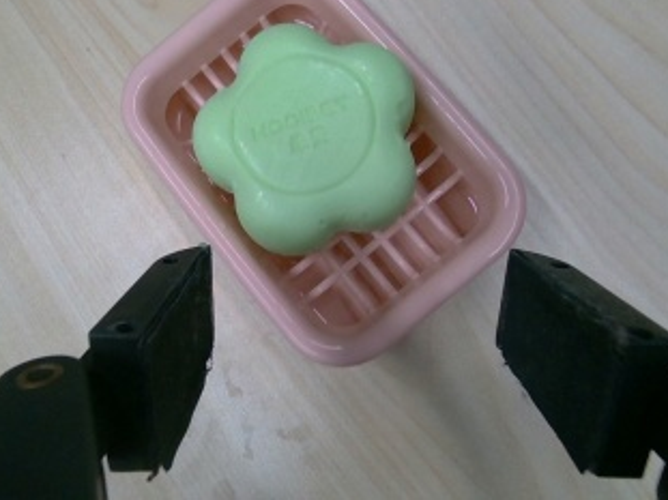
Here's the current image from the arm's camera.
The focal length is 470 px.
The real-world width of the green flower-shaped soap seen at (299, 142) is close to 5.9 cm.
The pink soap dish seen at (346, 297) is at a depth of 15.5 cm.
The Euclidean distance from the pink soap dish seen at (346, 297) to the green flower-shaped soap seen at (299, 142) measures 5.6 cm.
